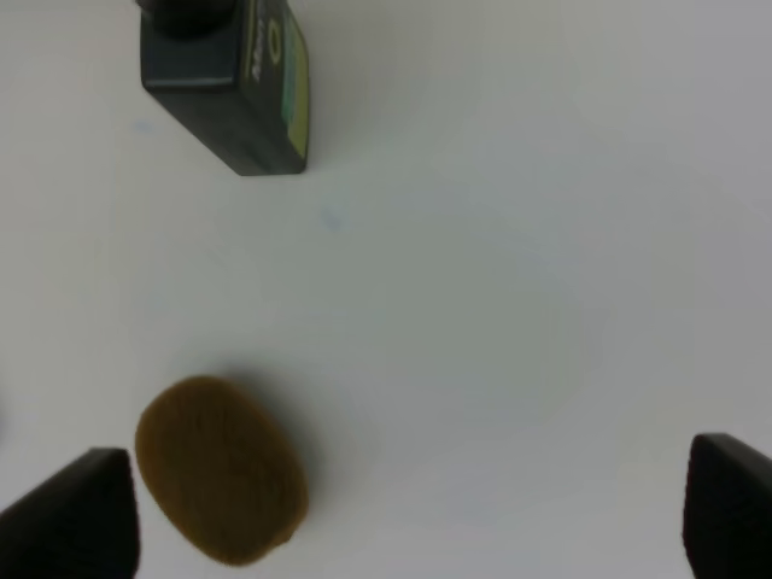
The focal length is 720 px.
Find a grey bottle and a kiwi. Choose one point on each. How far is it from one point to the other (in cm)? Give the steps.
Grey bottle: at (230, 85), depth ≈ 23.5 cm
Kiwi: at (223, 472), depth ≈ 29.6 cm
Difference across the image ≈ 14.0 cm
Depth difference = 29.6 − 23.5 = 6.1 cm
Straight-line distance = √(difference across the image² + depth difference²) = √(14.0² + 6.1²) = 15.3 cm
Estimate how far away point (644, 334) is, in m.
0.32
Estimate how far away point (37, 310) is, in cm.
35.3
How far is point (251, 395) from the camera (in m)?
0.34
